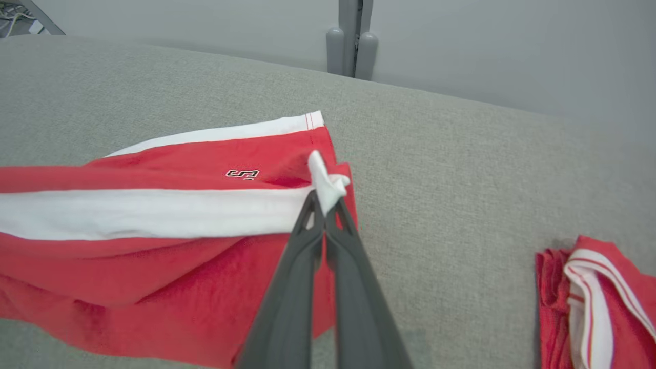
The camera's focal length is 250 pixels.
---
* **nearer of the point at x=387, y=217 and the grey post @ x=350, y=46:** the point at x=387, y=217
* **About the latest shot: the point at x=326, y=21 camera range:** 50.3 cm
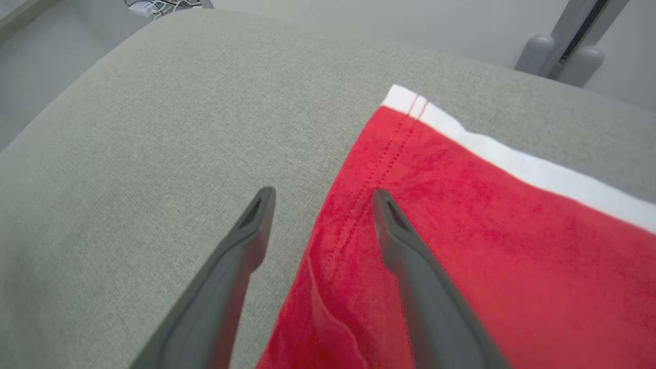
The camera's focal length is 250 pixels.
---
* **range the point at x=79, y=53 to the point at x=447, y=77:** 180.5 cm
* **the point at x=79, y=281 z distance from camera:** 19.2 cm
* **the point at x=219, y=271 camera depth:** 6.7 cm
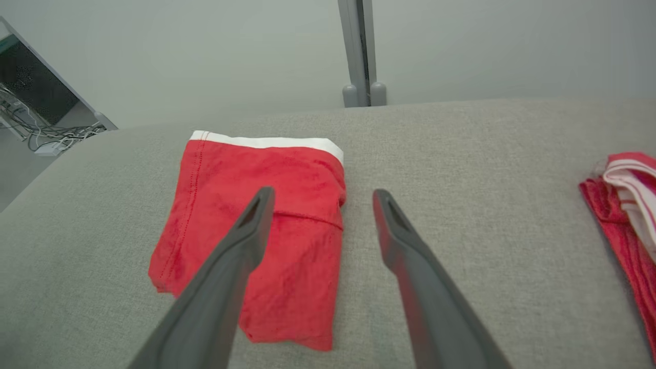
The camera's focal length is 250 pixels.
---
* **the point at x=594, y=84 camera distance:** 49.3 cm
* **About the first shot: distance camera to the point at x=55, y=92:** 30.0 cm
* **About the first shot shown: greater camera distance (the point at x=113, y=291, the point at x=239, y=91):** the point at x=239, y=91
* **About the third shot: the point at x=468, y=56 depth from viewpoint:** 51.8 cm
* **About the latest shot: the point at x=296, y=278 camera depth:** 17.2 cm
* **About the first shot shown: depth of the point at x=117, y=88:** 29.7 cm
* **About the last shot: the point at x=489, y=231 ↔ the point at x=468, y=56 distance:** 46.8 cm
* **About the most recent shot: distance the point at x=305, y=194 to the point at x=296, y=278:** 6.5 cm
